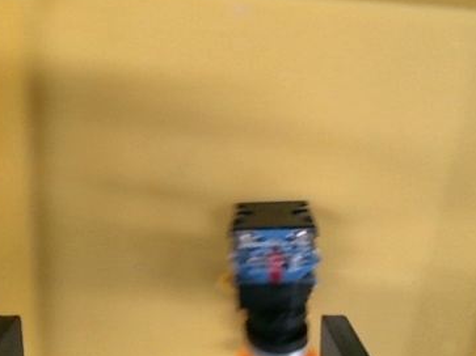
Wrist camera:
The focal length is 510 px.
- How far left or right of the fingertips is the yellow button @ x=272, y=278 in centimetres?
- Compared with the fingertips, the yellow button @ x=272, y=278 sits off to the side by 4.2 centimetres to the right.
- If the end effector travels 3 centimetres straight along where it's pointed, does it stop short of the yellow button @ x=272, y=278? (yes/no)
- Yes.
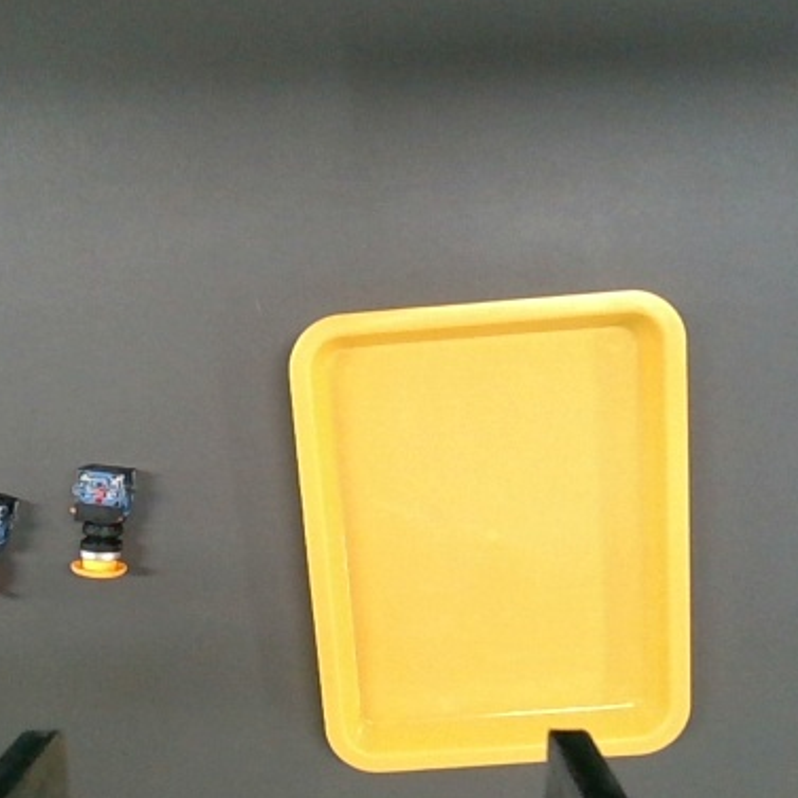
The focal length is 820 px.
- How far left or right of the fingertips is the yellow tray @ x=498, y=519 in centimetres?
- Compared with the fingertips, the yellow tray sits off to the side by 12.5 centimetres to the right.
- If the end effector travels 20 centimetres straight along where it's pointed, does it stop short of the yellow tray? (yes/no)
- Yes.
